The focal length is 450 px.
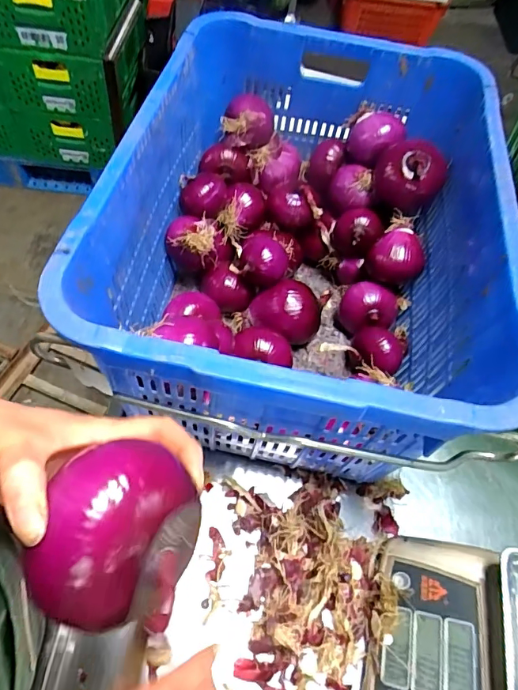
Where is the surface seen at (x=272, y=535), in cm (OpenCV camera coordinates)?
(1.5, 22.5, 53.8)

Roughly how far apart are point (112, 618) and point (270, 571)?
33.8 centimetres

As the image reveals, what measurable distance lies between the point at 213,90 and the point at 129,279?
373 millimetres

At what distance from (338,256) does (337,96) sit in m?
0.25

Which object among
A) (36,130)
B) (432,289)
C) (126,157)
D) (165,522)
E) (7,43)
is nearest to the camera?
(165,522)

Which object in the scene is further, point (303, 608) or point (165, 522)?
point (303, 608)

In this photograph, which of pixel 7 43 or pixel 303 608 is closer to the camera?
pixel 303 608

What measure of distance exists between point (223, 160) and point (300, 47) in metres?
0.19

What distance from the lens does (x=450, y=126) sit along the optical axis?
2.153 feet

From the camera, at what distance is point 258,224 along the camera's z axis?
2.350 feet

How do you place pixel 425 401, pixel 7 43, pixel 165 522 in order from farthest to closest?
pixel 7 43 → pixel 425 401 → pixel 165 522

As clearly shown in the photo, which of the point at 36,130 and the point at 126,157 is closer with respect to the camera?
the point at 126,157

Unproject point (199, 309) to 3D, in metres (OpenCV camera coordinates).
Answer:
(-0.086, -0.051, 0.650)

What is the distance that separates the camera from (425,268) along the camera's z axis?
25.81 inches

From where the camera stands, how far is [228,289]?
66.8 cm

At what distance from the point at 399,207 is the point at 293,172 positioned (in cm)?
19.5

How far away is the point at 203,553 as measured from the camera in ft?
1.76

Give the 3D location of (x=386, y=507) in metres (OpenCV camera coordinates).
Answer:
(0.159, 0.204, 0.580)

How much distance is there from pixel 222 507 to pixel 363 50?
65.6cm

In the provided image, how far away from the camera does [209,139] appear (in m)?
0.74

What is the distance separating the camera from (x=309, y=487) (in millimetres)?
580

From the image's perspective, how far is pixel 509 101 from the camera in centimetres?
82.0

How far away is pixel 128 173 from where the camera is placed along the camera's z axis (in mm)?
476
